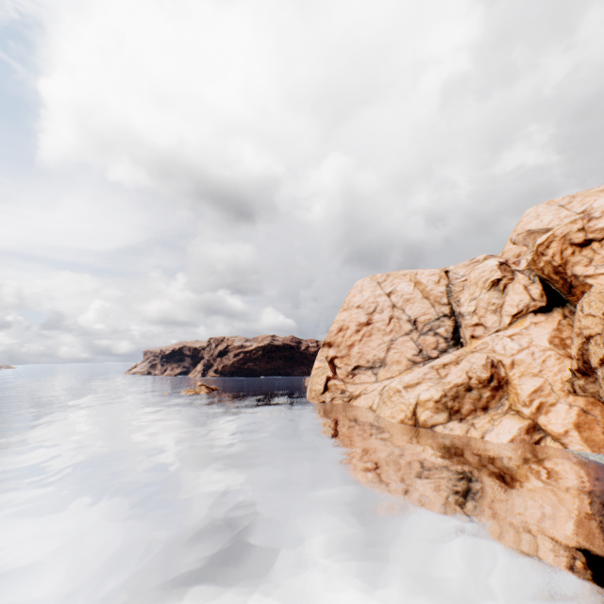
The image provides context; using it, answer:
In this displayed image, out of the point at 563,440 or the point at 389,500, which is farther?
the point at 563,440

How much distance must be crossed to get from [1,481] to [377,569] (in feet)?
85.9

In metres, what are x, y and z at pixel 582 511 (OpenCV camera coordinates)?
(15.25, 11.36, 16.41)

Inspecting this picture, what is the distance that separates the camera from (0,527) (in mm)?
15719

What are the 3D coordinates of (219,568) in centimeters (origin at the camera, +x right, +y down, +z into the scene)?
(-340, 1097, 1243)

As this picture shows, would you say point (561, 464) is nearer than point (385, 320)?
Yes

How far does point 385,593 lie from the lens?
11.0 metres

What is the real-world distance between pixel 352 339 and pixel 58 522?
5552 cm

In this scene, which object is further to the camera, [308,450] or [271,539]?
[308,450]

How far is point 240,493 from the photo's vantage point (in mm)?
19109

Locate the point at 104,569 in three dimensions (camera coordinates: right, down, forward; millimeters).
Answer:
(-8158, 11040, 12461)

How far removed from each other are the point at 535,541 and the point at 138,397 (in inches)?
2624

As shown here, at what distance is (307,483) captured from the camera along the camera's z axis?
20359mm

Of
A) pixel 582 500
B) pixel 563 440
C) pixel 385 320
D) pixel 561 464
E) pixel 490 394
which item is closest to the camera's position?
pixel 582 500

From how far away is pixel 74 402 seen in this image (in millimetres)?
57594

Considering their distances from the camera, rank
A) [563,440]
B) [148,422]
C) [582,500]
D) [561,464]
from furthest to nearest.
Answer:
[148,422] → [563,440] → [561,464] → [582,500]

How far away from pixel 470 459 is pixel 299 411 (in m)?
25.2

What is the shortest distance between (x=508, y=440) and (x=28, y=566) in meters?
35.1

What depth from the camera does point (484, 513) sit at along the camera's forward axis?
16250 mm

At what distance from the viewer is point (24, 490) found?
20016 mm

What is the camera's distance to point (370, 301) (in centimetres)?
6994

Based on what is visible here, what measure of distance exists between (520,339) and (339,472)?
28.7 metres

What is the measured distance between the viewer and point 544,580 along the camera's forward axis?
11500 millimetres
